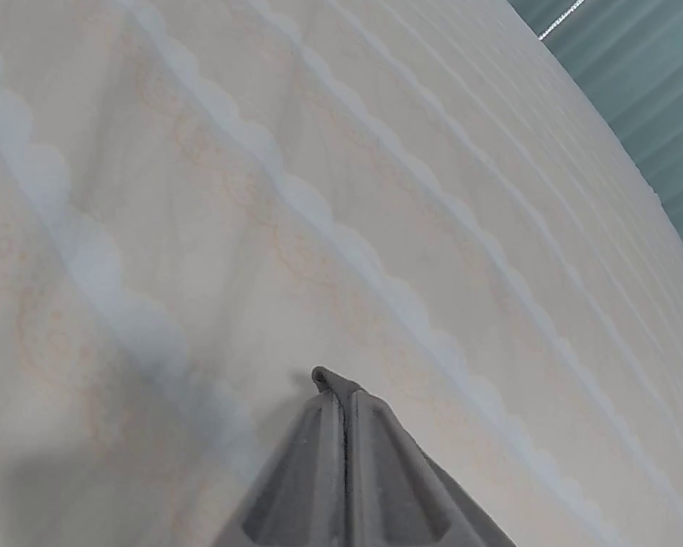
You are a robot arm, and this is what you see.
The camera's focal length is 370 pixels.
Work out which of the spot at (433, 118) and the spot at (361, 199) is closer to the camera.
1. the spot at (361, 199)
2. the spot at (433, 118)
Answer: 1
what's the real distance the spot at (478, 379) to the spot at (361, 199)
1. 0.09 m
2. 0.04 m
3. 0.06 m
4. 0.02 m
Answer: 1
does the spot at (478, 379) sit further than 0.3 m away from the lens
1. No
2. Yes
Answer: 1
At what distance from the camera does the spot at (193, 430) appear?
1. 0.05 m
2. 0.09 m
Answer: 2
